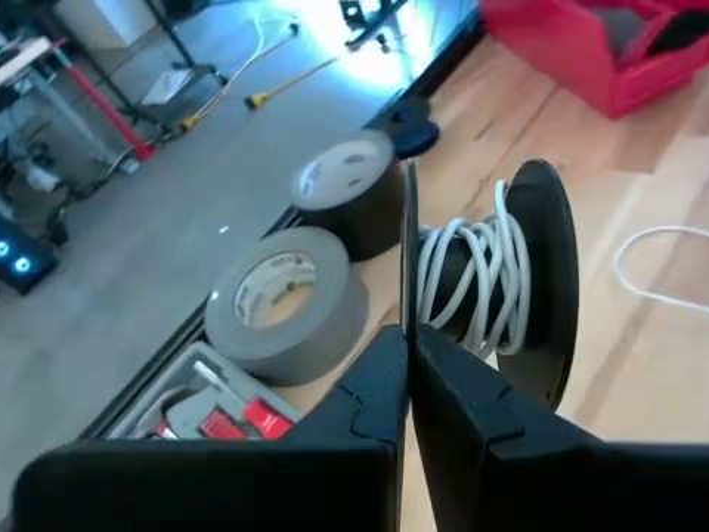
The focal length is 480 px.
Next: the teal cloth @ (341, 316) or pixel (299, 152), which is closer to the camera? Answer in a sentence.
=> I can't answer that: there isn't a teal cloth in the photo.
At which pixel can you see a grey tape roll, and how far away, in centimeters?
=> (276, 299), 46 cm
